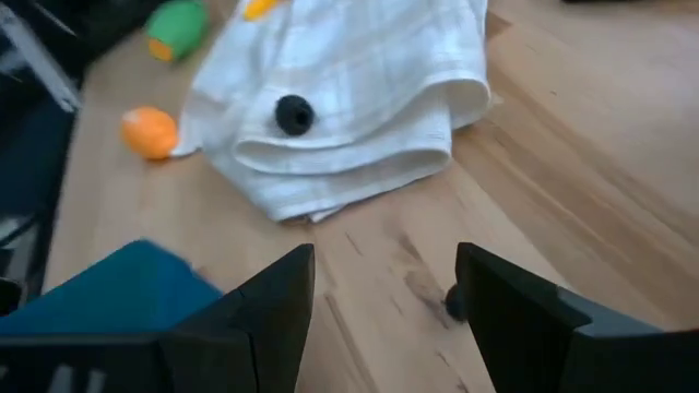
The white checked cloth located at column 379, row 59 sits 15.5cm from the gripper's fingertips.
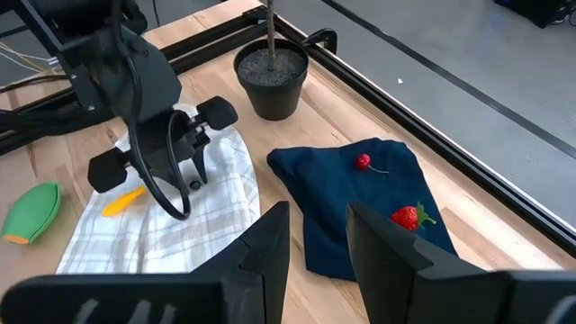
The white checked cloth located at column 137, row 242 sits 36.7cm from the gripper's fingertips.
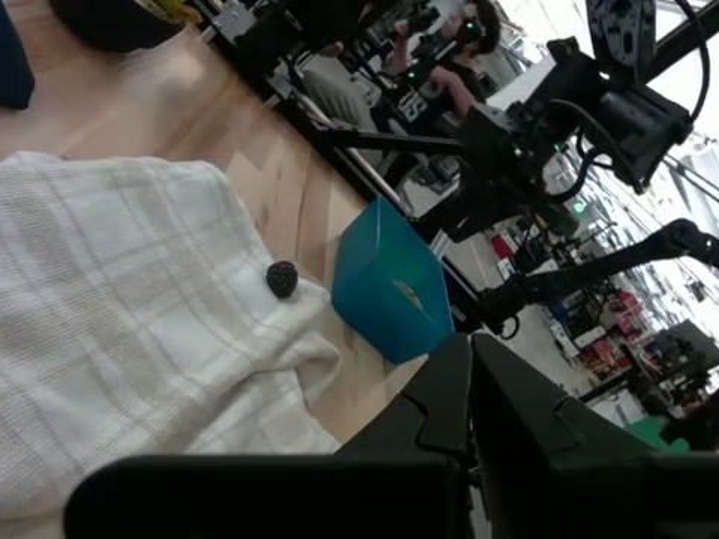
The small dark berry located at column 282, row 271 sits 28.0cm from the gripper's fingertips.
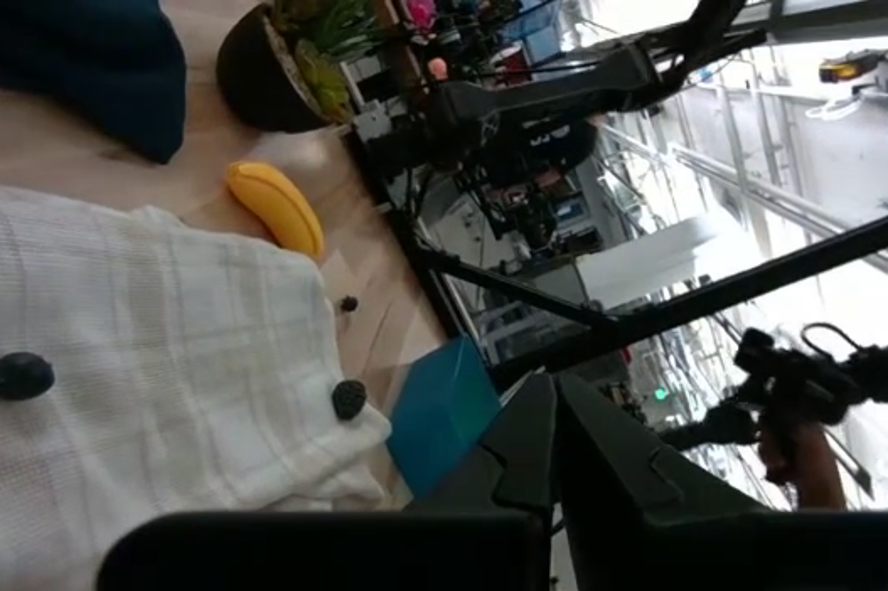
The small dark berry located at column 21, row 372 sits 16.9cm from the gripper's fingertips.
